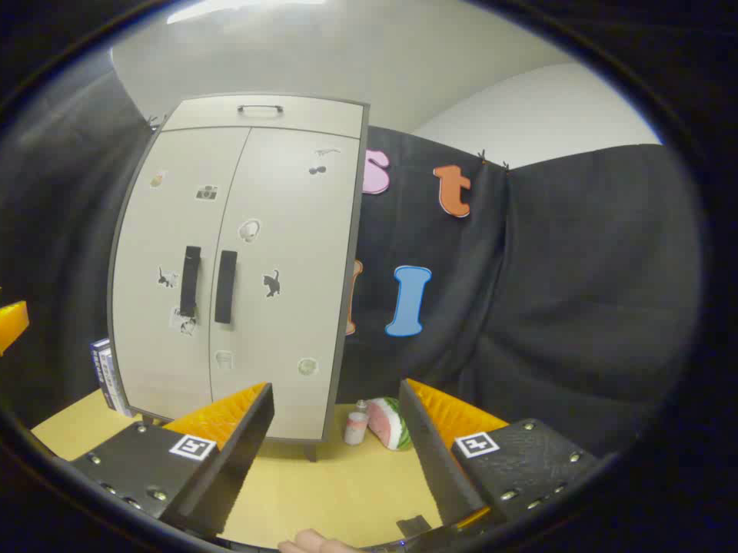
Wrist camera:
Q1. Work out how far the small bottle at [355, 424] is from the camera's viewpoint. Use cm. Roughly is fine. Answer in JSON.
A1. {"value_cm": 63}

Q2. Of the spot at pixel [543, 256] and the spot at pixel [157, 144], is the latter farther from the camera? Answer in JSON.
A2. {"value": false}

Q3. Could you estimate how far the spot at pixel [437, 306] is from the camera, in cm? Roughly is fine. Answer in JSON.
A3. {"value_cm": 89}

